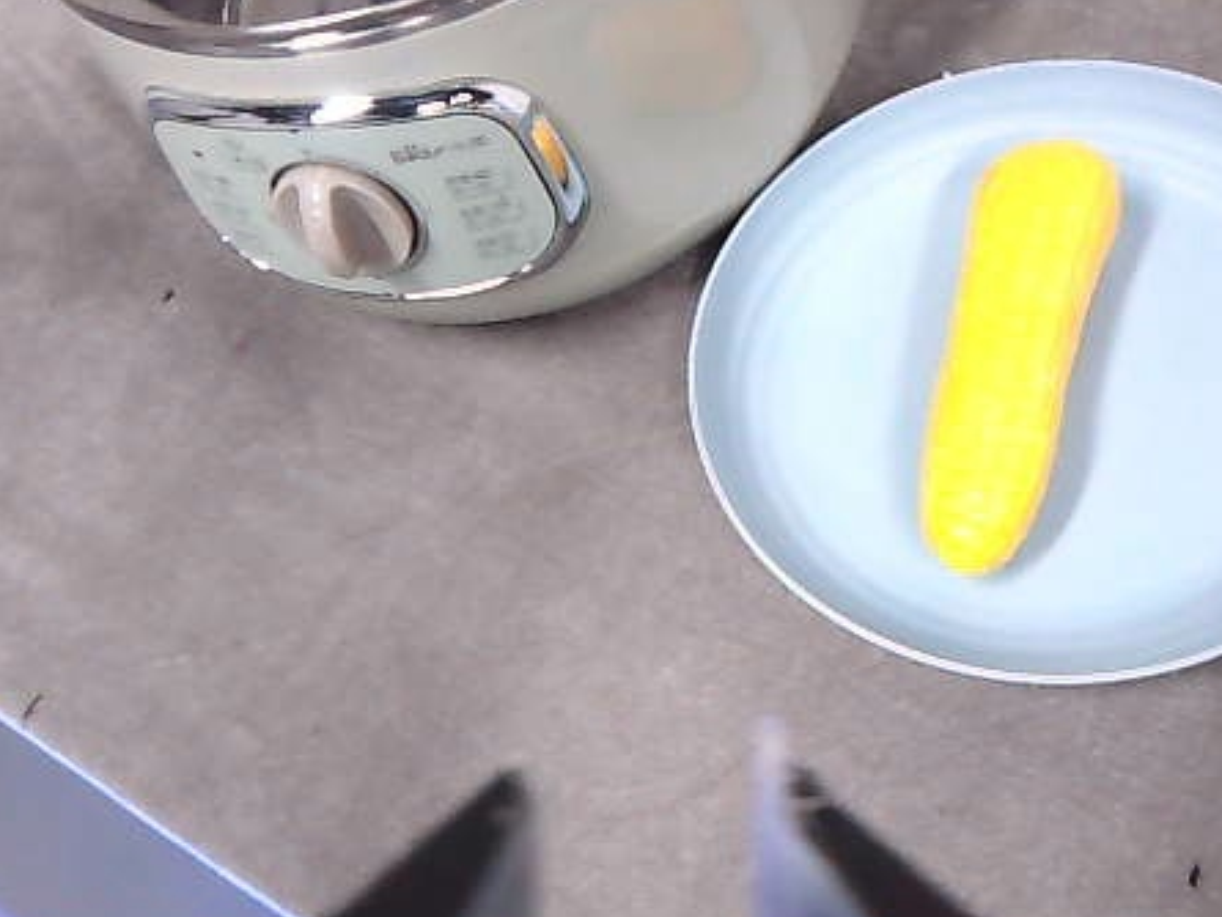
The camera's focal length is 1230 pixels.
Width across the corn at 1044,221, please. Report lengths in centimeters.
~3.4cm.
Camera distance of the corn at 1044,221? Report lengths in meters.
~0.347m.
